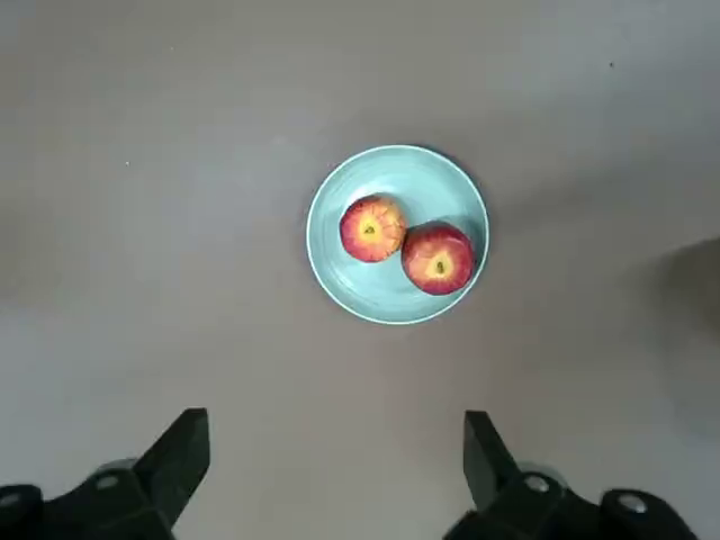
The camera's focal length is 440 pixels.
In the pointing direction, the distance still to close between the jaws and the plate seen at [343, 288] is 14 inches.
